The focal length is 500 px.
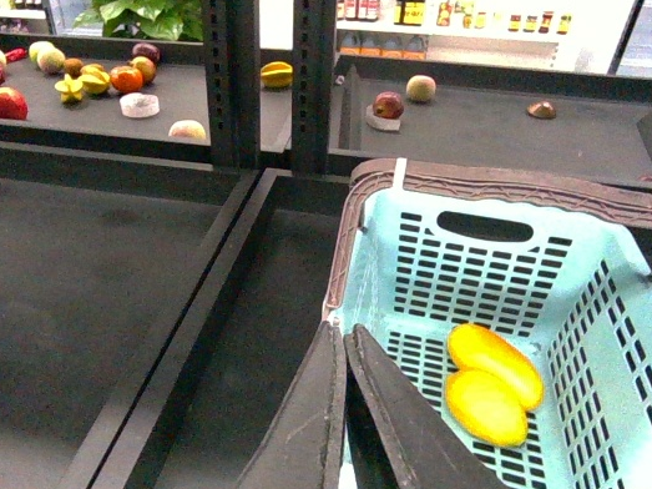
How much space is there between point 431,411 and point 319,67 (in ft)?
2.527

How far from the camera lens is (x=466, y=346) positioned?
56.5 centimetres

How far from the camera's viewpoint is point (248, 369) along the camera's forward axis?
58.1 cm

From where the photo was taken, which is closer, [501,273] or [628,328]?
[628,328]

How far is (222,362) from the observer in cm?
59.1

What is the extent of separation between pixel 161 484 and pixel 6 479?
0.149 meters

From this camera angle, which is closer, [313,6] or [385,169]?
[385,169]

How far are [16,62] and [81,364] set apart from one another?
1474 mm

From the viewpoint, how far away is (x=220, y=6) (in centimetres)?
73.3

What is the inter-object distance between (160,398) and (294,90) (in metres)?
0.530

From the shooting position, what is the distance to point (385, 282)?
2.048ft

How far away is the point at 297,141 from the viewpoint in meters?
0.857

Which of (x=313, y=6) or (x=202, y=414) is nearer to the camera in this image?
(x=202, y=414)

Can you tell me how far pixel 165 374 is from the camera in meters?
0.508

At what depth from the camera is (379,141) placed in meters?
1.152

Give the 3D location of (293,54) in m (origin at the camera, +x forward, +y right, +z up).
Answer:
(0.776, -0.051, 0.300)

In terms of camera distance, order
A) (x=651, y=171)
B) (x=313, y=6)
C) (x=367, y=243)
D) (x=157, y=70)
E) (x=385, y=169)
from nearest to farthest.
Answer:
(x=385, y=169) → (x=367, y=243) → (x=313, y=6) → (x=651, y=171) → (x=157, y=70)

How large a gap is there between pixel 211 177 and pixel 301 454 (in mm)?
838

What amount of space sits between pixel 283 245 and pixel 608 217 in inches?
20.68

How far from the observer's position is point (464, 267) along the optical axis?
59.4 centimetres

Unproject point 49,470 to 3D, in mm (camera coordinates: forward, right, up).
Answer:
(465, -267, -219)

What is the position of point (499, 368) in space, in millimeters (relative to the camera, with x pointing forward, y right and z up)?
(543, 184, -132)

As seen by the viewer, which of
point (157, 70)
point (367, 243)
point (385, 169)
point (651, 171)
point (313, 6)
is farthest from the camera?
point (157, 70)
